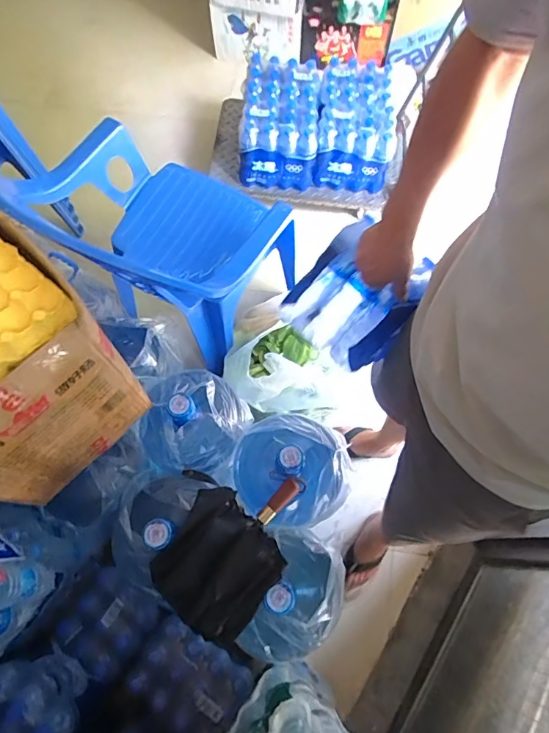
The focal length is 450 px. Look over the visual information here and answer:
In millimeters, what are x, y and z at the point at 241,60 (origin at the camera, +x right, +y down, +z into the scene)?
(-139, -1302, 1928)

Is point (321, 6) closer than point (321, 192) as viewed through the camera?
No

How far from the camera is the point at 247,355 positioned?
118.9 centimetres

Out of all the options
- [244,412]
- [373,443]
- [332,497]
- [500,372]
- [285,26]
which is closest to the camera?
[500,372]

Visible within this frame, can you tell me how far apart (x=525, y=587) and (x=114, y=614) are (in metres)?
0.975

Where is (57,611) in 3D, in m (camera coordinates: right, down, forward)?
(-0.497, 0.561, 1.037)

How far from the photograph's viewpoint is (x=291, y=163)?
1.482 meters

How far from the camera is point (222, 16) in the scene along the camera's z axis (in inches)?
71.01

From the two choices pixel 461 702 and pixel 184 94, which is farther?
pixel 184 94

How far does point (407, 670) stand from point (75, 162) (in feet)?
4.997

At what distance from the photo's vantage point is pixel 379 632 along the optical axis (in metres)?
1.209

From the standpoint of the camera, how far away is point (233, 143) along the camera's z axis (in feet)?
5.438

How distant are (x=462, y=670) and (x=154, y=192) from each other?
1.462 m

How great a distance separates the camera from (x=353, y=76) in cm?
149.9

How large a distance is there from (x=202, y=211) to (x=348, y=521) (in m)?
0.968

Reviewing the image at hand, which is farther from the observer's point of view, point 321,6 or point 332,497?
point 321,6

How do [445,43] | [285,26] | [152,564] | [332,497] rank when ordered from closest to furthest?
[152,564], [332,497], [445,43], [285,26]

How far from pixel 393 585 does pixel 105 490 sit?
80.5cm

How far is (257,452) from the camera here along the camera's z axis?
104.3 cm

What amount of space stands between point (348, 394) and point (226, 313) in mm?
420

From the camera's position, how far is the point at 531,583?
109.2 centimetres

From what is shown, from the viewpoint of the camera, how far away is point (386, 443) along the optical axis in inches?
49.36

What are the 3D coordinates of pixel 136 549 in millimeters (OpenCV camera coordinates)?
(-284, 376, 929)
